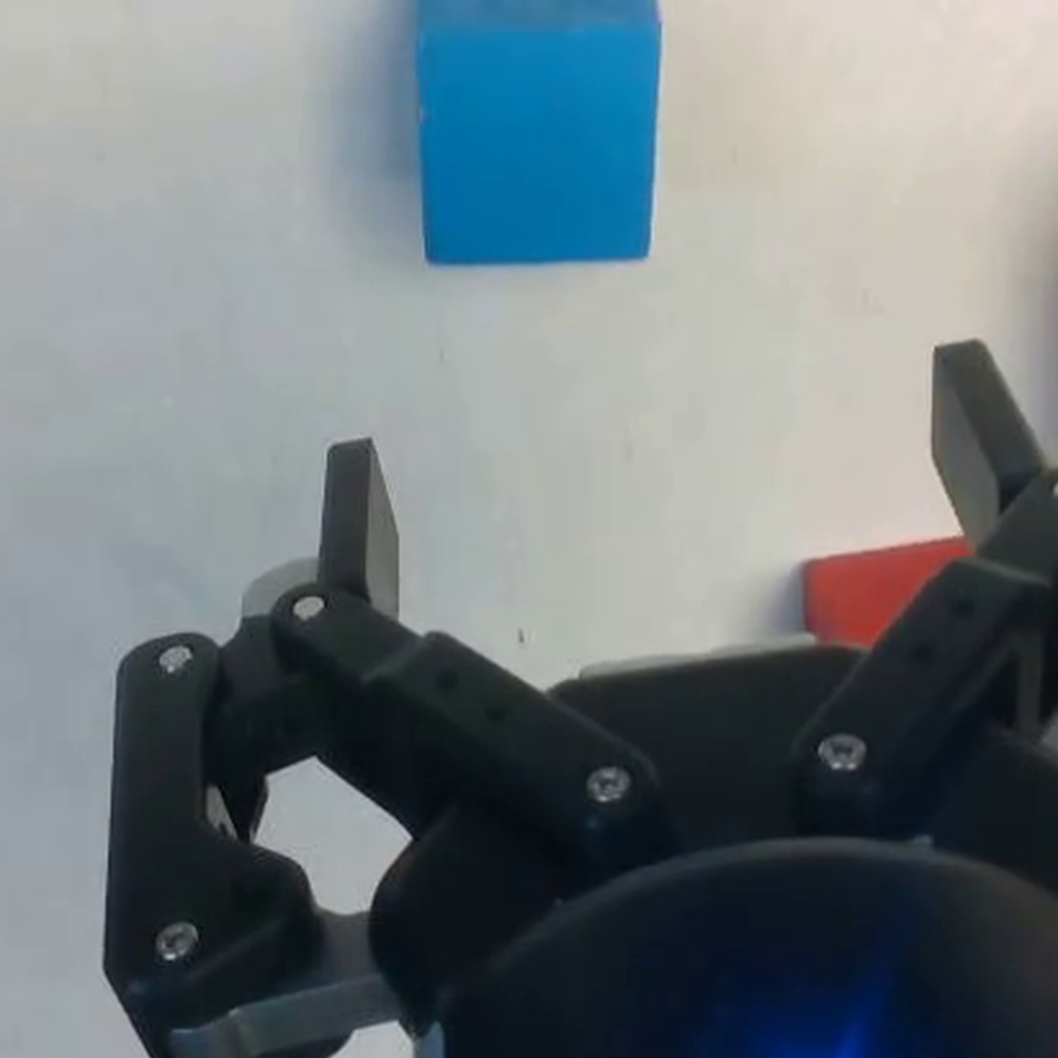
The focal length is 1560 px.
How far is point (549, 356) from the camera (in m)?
0.406
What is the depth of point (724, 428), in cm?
42.1
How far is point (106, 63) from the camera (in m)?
0.356
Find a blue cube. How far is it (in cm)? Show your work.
Position in the image: (536, 127)
Edges: (420, 132), (655, 132)
Size in the image = 655 − 420 = 235 px
Physical size ≈ 4.7 cm
Distance = focal length × physical size ÷ size in the image = 1560 × 4.7 ÷ 235 = 31.2 cm
